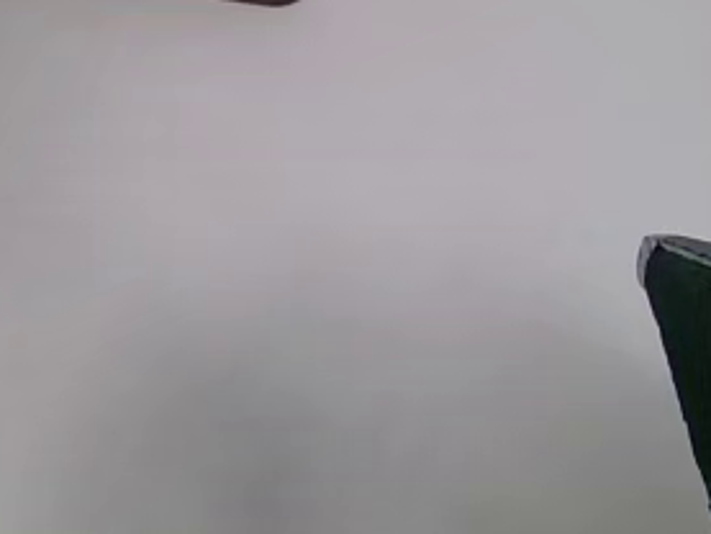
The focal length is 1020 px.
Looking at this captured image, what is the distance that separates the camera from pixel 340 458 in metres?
0.18

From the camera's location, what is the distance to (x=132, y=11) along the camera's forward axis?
0.899 feet

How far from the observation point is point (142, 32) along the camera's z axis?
269mm

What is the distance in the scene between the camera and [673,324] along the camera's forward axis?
104 millimetres

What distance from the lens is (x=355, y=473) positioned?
7.12 inches

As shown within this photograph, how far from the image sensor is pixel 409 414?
0.616 ft

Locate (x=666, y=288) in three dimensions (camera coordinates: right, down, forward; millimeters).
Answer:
(30, 2, 105)

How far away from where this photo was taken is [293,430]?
18.6 cm

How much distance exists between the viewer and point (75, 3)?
0.904ft

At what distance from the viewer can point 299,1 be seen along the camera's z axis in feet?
0.91
